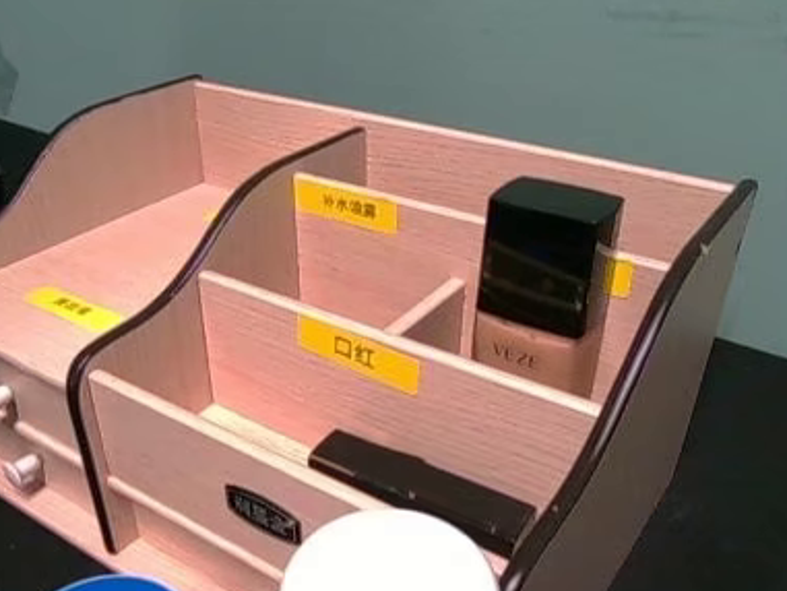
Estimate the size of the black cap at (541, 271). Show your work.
Real span ≈ 4.6 cm
Edge pixels: (530, 326), (560, 182)
Span in the image = √((560 - 530)² + (326 - 182)²) = 147 px
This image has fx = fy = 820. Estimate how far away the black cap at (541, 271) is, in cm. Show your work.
Distance = focal length × real span / span in the image = 820 × 4.6 / 147 = 25.7 cm
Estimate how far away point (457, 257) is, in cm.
30.5
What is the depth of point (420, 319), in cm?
28.8
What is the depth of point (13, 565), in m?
0.327
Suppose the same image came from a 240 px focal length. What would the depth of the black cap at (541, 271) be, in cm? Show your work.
Distance = focal length × real span / span in the image = 240 × 4.6 / 147 = 7.5 cm
